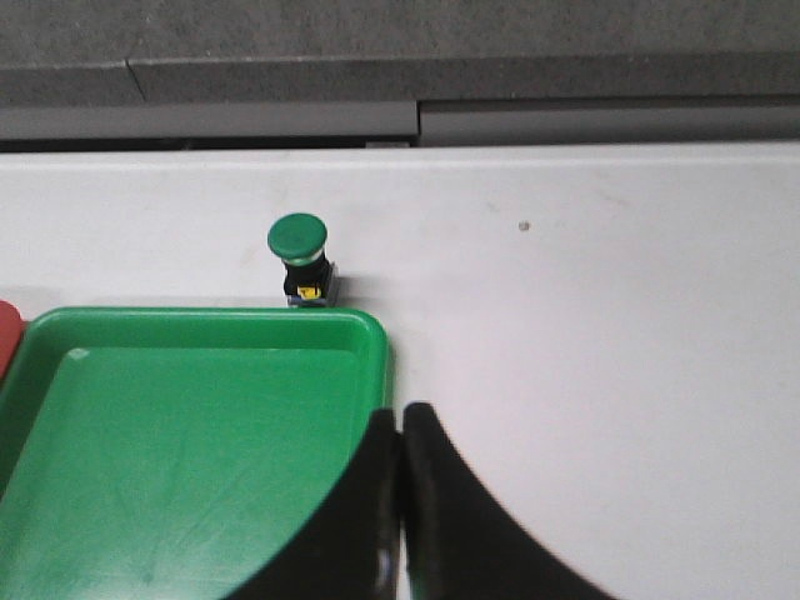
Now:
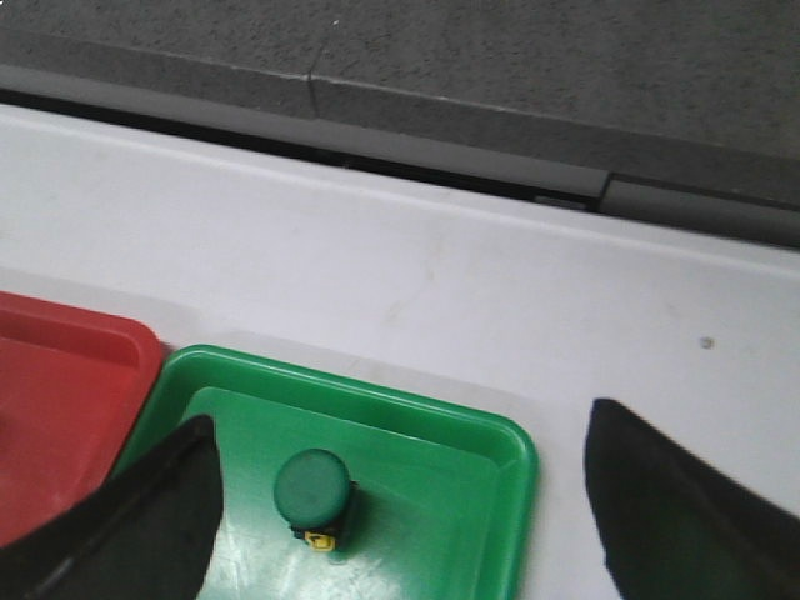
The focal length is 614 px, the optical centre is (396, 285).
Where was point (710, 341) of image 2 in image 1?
[527, 224]
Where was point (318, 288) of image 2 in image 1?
[175, 251]
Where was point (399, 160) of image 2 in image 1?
[236, 135]
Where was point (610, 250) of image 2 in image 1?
[431, 172]
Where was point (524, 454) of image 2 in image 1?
[374, 334]
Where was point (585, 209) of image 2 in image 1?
[410, 146]
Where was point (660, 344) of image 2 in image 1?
[482, 234]
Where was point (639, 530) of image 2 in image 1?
on the gripper
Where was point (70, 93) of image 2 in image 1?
out of view
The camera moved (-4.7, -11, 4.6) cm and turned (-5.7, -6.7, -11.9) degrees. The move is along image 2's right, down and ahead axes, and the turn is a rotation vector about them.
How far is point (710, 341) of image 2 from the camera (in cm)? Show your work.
In image 1: (527, 224)
Lens distortion: small
Without the rotation = (527, 224) rotated by (5.7, 6.7, 11.9) degrees = (623, 196)
Disparity in y = 196 - 341 = -145 px
Pixels from centre = 196 - 285 = -89 px
Depth = (focal length * move down - pixels from centre * move ahead) / disparity = (614 * (-11) - (-89) * 4.6) / (-145) = (-6754 - (-409.4)) / (-145) = -6344.6 / (-145) = 43.8 cm
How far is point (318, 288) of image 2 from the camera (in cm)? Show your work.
In image 1: (175, 251)
Lens distortion: small
Without the rotation = (175, 251) rotated by (5.7, 6.7, 11.9) degrees = (268, 155)
Disparity in y = 155 - 288 = -133 px
Pixels from centre = 155 - 285 = -130 px
Depth = (focal length * move down - pixels from centre * move ahead) / disparity = (614 * (-11) - (-130) * 4.6) / (-133) = (-6754 - (-598)) / (-133) = -6156 / (-133) = 46.3 cm
